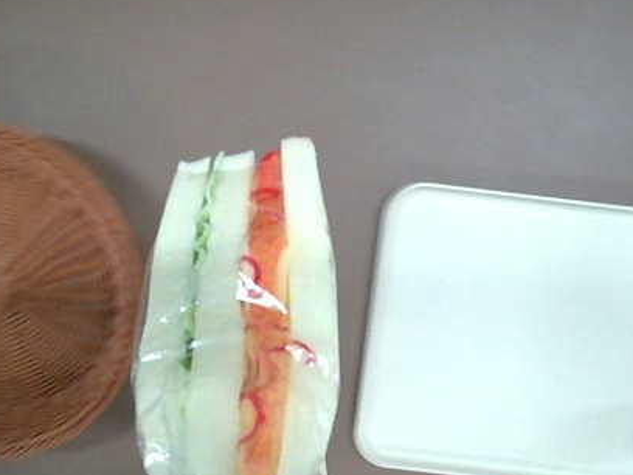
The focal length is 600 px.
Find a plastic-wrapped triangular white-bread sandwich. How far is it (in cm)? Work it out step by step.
Position in the image: (235, 368)
Edges: (138, 352), (337, 352)
Apparent size = 337 - 138 = 199 px
True size: about 4.5 cm
Distance = focal length * true size / apparent size = 600 * 4.5 / 199 = 13.6 cm
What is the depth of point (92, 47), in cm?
52.7
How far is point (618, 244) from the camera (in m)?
0.533
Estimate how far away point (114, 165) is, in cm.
54.2
